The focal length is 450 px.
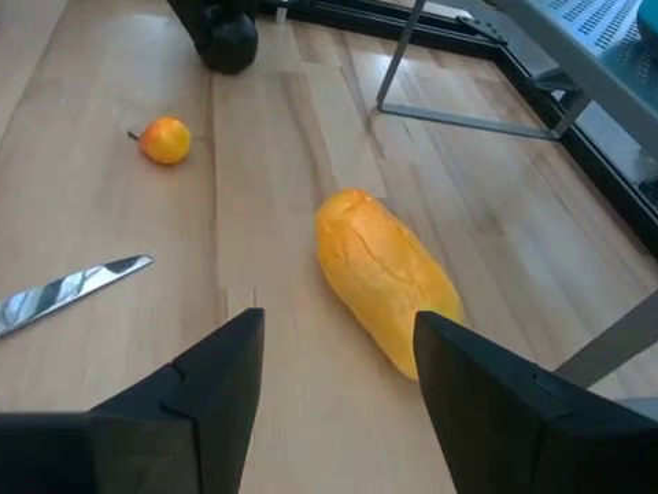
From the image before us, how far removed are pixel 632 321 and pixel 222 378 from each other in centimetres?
18.9

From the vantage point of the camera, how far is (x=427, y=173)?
1.300 ft

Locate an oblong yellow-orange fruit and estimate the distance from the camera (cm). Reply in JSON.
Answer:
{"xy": [388, 280], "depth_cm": 23.5}

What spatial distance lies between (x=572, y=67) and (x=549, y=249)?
0.607 ft

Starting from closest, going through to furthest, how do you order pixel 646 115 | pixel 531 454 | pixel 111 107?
pixel 531 454, pixel 646 115, pixel 111 107

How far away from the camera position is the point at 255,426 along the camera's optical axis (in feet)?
0.685

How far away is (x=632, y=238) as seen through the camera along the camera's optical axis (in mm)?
424

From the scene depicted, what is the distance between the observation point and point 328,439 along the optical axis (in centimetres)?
21.6

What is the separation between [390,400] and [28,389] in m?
0.175

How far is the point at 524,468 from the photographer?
0.209 ft

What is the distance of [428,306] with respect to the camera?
0.232 metres

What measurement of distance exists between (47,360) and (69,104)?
20.8 centimetres

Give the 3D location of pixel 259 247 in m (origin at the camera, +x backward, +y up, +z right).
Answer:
(-0.283, 0.000, -0.045)

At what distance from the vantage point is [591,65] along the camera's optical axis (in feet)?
0.704

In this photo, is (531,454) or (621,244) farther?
(621,244)

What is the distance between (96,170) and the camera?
0.285m

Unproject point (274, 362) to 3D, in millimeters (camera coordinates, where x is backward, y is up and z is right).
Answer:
(-234, -61, -29)
